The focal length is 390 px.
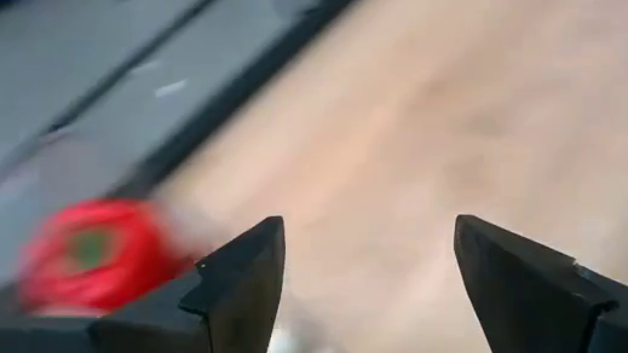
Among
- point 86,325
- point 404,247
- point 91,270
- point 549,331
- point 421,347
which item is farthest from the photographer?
point 404,247

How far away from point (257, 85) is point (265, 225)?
27.4cm

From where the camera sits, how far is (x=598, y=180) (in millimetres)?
282

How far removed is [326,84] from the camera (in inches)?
14.10

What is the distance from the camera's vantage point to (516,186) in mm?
291

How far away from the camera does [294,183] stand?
323 millimetres

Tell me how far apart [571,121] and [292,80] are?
24.1cm

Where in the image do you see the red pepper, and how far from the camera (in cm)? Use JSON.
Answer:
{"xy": [93, 254], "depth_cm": 23.7}

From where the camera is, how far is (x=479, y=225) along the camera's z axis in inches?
3.75

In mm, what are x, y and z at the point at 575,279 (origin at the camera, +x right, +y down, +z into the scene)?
(46, 18, 66)

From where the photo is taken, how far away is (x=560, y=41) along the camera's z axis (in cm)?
33.7

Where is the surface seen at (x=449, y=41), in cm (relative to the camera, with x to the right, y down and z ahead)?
(12.6, -12.5, 35.6)

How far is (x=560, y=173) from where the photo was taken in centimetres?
29.0

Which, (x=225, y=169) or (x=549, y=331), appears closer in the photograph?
(x=549, y=331)

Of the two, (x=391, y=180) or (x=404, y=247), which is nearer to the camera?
(x=404, y=247)

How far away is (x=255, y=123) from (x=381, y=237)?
0.495ft

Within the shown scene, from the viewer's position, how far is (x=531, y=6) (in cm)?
35.7
